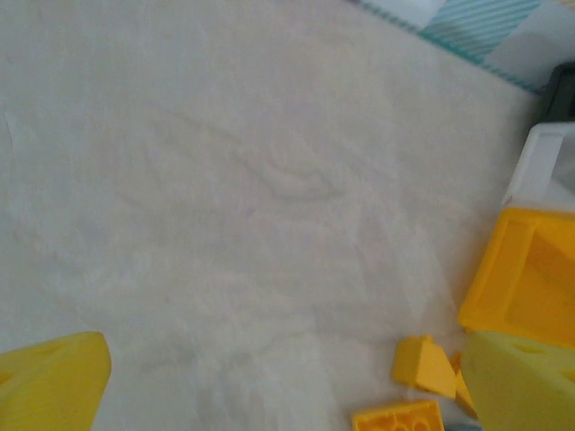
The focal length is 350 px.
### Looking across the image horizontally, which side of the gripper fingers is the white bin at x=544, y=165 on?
right

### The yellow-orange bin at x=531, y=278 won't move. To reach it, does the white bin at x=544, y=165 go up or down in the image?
down

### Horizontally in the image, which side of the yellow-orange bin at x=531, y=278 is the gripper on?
left

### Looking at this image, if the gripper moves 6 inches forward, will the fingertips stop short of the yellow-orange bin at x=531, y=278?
yes

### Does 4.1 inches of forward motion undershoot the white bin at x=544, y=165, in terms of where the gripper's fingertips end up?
yes

